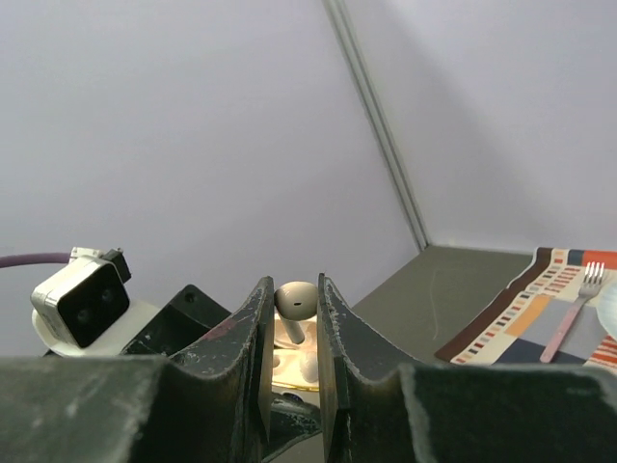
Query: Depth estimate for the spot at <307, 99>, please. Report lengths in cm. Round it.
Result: 81 cm
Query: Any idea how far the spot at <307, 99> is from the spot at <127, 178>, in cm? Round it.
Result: 40 cm
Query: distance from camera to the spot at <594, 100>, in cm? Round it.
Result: 55 cm
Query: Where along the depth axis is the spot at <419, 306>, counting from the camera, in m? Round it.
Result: 0.72 m
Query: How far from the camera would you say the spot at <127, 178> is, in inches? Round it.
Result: 25 in
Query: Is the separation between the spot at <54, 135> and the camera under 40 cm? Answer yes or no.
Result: No
